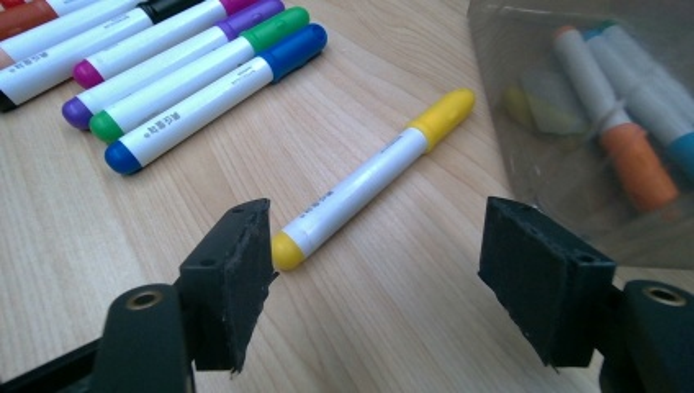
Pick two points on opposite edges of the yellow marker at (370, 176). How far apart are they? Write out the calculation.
Actual span ≈ 1.4 cm
Opposite edges: (361, 165), (381, 189)
Span in the image = √((381 - 361)² + (189 - 165)²) = 31 px
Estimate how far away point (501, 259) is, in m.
0.091
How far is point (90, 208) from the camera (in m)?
0.152
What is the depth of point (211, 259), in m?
0.067
